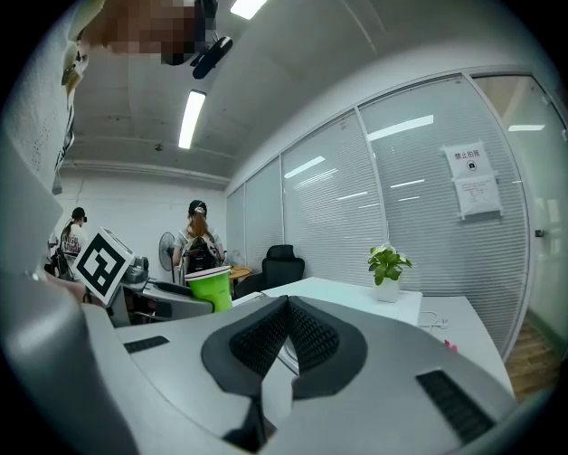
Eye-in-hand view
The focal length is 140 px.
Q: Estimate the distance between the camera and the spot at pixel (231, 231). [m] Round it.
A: 3.1 m
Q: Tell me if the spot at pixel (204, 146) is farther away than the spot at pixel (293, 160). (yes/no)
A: yes
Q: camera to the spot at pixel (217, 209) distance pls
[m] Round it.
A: 3.4 m
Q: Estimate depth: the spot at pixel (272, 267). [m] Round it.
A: 1.5 m
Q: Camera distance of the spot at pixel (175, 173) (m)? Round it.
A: 2.6 m
